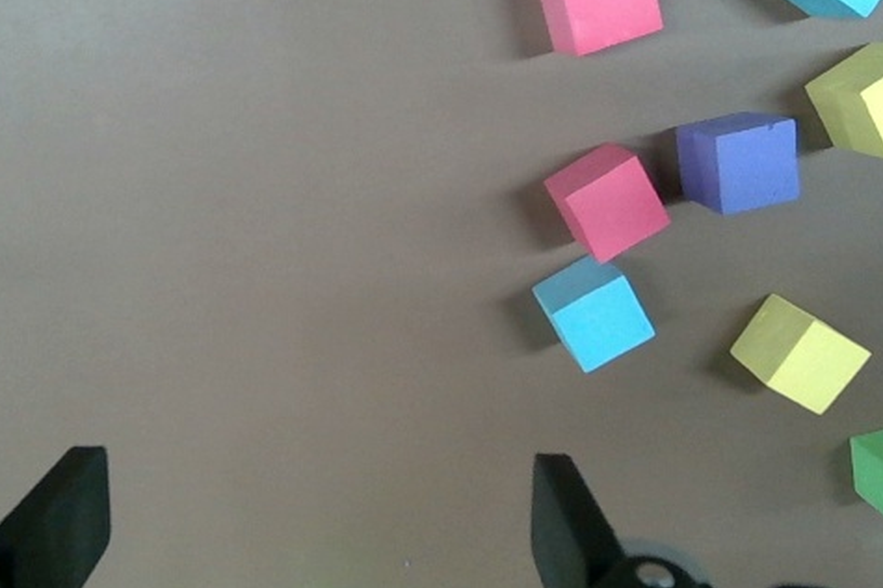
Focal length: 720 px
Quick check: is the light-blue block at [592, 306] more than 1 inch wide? yes
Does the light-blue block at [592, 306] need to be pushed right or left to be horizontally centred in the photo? left
